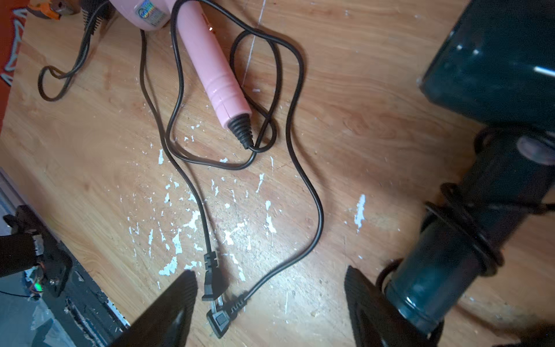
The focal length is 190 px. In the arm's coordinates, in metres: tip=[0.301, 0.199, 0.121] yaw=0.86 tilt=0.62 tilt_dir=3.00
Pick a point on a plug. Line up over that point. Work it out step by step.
Plug: at (214, 283)
Going straight down, the gripper lands at: (310, 229)
Error right in the picture: about -0.100 m
Error up in the picture: about -0.060 m
Picture right, in the arm's axes = (cos(yaw), sin(yaw)) = (cos(0.86), sin(0.86)) = (0.652, 0.758)
Picture up, in the arm's axes = (-sin(yaw), cos(yaw)) = (-0.758, 0.652)
Move = error right * picture right + error up * picture up = -0.100 * (0.652, 0.758) + (-0.060) * (-0.758, 0.652) = (-0.020, -0.115) m
Target = tip + move = (0.301, 0.199) + (-0.020, -0.115) = (0.281, 0.084) m
Length of the move = sqrt((-0.020)^2 + (-0.115)^2) = 0.117 m
Lined up before moving (within 0.02 m)? 0.117 >= 0.02, so no
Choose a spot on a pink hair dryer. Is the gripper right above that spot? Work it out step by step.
Pink hair dryer: at (147, 13)
Going straight down, the gripper lands at: (310, 229)
Error right in the picture: about -0.183 m
Error up in the picture: about 0.226 m
Picture right, in the arm's axes = (cos(yaw), sin(yaw)) = (cos(0.86), sin(0.86)) = (0.652, 0.758)
Picture up, in the arm's axes = (-sin(yaw), cos(yaw)) = (-0.758, 0.652)
Move = error right * picture right + error up * picture up = -0.183 * (0.652, 0.758) + 0.226 * (-0.758, 0.652) = (-0.291, 0.009) m
Target = tip + move = (0.301, 0.199) + (-0.291, 0.009) = (0.010, 0.208) m
Length of the move = sqrt((-0.291)^2 + 0.009^2) = 0.291 m
Lined up (within 0.02 m)? 0.291 >= 0.02, so no
